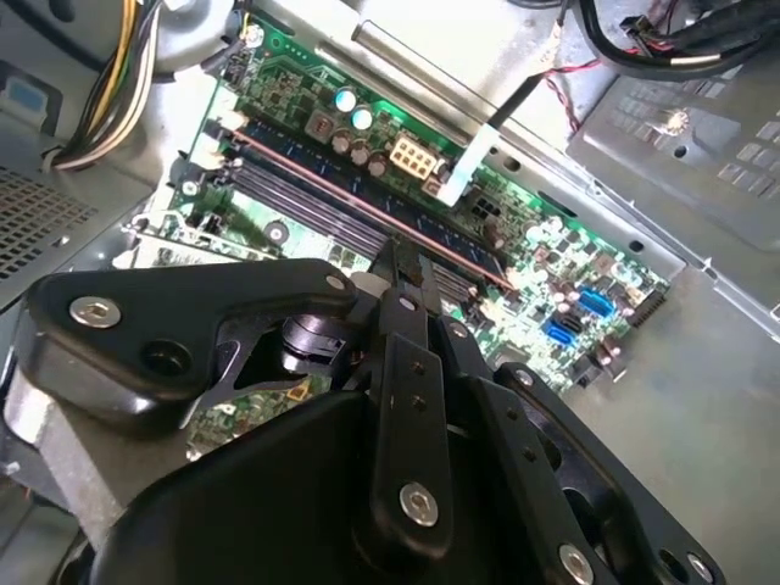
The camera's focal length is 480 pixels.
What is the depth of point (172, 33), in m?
0.20
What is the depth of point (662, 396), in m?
0.24
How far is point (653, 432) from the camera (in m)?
0.23
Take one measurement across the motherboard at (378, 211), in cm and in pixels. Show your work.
True size ≈ 24.1 cm
Endpoints: (198, 137), (642, 321)
Size in the image = sqrt((642 - 198)^2 + (321 - 137)^2) = 481 px
